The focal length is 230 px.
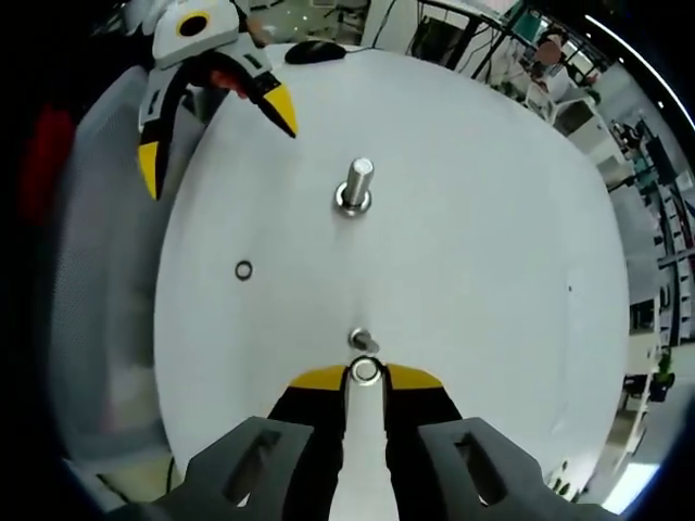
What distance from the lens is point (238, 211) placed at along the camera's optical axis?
0.21 m

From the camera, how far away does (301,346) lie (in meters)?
0.20

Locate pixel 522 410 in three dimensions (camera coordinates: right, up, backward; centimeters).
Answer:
(23.8, -20.6, -21.2)

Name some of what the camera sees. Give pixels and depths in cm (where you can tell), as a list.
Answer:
- small washer [366, 370]: 12.1 cm
- small bolt [364, 340]

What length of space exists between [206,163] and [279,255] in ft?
0.52

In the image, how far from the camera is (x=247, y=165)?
8.81 inches

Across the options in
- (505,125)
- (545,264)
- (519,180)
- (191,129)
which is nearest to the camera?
(191,129)

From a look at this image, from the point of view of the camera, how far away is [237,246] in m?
0.20

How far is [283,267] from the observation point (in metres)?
0.21

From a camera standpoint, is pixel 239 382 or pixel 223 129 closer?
pixel 239 382

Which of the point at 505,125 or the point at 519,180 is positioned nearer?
the point at 519,180

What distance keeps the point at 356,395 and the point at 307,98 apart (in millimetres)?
372

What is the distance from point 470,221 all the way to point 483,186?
0.07 meters

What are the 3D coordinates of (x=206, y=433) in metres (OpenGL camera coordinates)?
(-0.157, -0.178, -0.156)

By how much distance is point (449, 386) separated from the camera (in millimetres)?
206

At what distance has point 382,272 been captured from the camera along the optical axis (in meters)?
0.22

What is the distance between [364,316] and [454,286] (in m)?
0.10

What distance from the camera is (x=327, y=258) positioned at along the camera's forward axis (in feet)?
0.71
